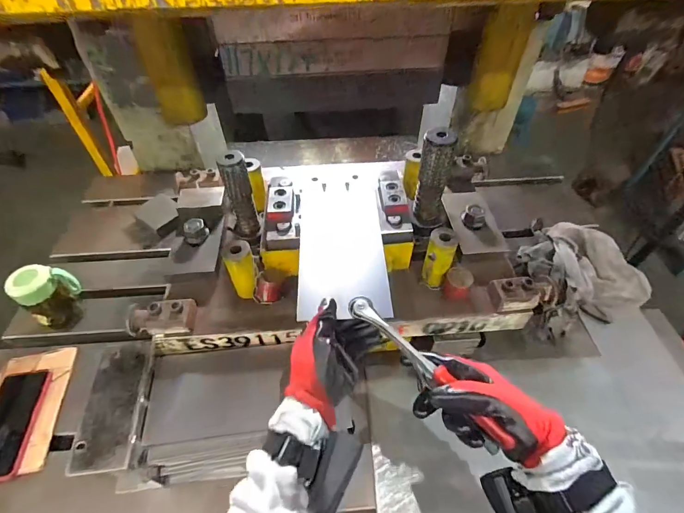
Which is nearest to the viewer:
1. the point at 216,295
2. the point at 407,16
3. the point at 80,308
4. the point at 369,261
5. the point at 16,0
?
the point at 16,0

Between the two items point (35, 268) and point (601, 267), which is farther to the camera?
point (601, 267)

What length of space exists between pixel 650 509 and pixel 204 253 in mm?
778

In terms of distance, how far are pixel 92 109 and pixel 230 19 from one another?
1.025m

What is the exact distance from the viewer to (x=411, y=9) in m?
0.330

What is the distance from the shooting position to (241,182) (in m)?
0.538

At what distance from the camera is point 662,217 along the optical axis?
204.3 centimetres

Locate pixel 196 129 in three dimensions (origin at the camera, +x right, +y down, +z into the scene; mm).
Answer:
(-391, -343, 989)

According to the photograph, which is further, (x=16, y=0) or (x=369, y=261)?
(x=369, y=261)

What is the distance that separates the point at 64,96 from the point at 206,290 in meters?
0.803

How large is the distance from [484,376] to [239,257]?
0.343m

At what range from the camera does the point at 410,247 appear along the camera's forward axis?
0.578 m

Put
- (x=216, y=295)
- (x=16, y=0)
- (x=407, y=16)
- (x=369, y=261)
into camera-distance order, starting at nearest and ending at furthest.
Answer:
1. (x=16, y=0)
2. (x=407, y=16)
3. (x=369, y=261)
4. (x=216, y=295)

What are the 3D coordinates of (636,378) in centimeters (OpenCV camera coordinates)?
(49.9, 20.7, 62.3)

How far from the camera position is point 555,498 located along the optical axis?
12.74 inches

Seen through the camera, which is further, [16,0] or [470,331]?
[470,331]

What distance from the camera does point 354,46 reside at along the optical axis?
1.146 feet

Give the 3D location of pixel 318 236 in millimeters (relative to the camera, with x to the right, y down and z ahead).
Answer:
(-35, -30, 552)

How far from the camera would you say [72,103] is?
3.321 ft

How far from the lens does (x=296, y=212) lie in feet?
1.906

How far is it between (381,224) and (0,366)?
72.1 cm

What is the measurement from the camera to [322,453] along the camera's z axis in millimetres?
337

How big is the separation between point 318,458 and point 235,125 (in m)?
1.995
